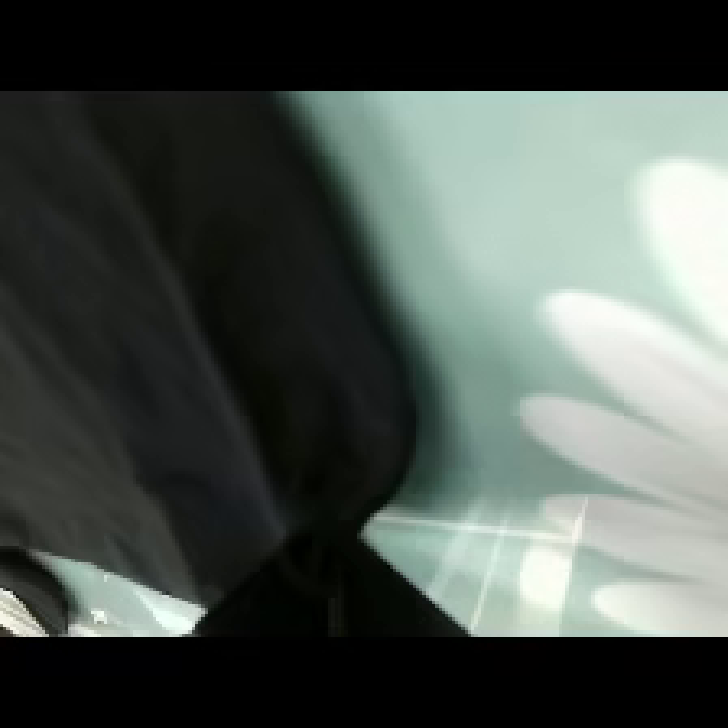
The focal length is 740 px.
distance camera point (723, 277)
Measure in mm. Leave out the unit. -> 102
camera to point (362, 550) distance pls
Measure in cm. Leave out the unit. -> 17.5
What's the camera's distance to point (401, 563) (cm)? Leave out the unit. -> 21.1
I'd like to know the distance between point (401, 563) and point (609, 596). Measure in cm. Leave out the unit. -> 6.2
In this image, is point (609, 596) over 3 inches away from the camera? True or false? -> true
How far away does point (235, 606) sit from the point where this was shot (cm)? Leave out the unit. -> 14.2
